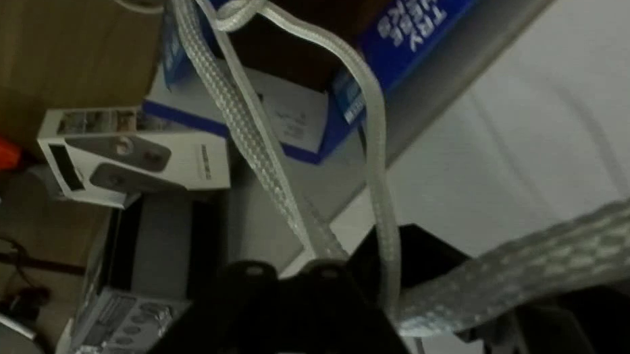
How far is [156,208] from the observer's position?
0.738 m

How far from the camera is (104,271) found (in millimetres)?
646

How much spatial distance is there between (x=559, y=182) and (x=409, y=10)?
7.32 inches

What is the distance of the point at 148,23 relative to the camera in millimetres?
578

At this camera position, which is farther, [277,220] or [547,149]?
[277,220]

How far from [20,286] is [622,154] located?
1016mm

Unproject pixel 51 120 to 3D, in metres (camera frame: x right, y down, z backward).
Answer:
(-0.343, -0.074, -0.640)

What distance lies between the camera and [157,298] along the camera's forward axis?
2.119 feet

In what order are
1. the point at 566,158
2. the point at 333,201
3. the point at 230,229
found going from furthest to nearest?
1. the point at 230,229
2. the point at 333,201
3. the point at 566,158

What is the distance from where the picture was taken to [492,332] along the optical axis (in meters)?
0.101

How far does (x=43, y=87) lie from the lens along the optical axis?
0.627 metres

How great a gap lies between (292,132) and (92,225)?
550 millimetres

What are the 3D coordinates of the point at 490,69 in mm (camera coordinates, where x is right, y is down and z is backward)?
(134, -83, -383)

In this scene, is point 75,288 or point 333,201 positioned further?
point 75,288

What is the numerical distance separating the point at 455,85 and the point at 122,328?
559mm

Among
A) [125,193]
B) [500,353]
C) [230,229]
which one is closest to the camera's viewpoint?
[500,353]

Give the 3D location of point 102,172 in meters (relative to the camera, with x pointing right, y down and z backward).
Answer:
(-0.288, -0.006, -0.667)

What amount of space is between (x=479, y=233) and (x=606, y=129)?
0.104m

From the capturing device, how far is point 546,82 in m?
0.336

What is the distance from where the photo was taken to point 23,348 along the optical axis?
3.668ft

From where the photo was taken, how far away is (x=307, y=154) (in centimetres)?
44.8

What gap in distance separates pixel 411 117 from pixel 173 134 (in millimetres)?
324

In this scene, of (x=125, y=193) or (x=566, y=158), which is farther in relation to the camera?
(x=125, y=193)
